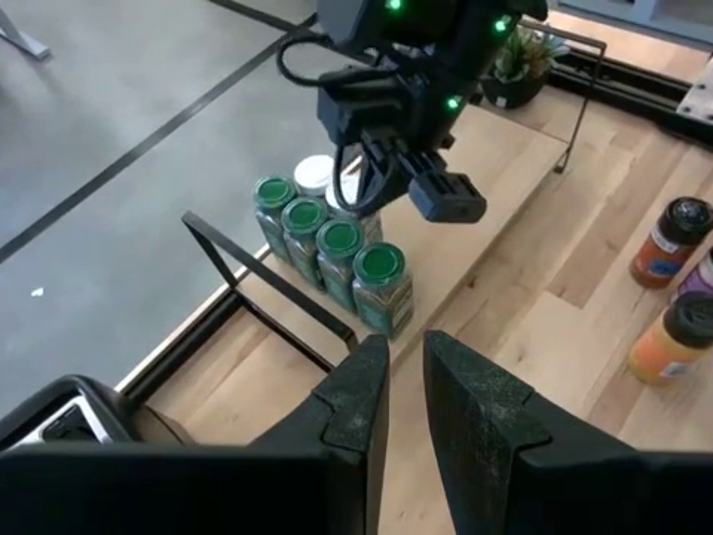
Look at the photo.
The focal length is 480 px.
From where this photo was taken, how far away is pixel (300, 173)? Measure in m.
0.48
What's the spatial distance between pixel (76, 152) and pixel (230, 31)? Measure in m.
0.94
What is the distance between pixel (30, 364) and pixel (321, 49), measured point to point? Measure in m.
1.71
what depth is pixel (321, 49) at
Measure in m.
2.19
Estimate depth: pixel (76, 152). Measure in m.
1.99
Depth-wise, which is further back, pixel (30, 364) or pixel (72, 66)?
pixel (72, 66)
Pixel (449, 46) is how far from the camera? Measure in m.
0.32
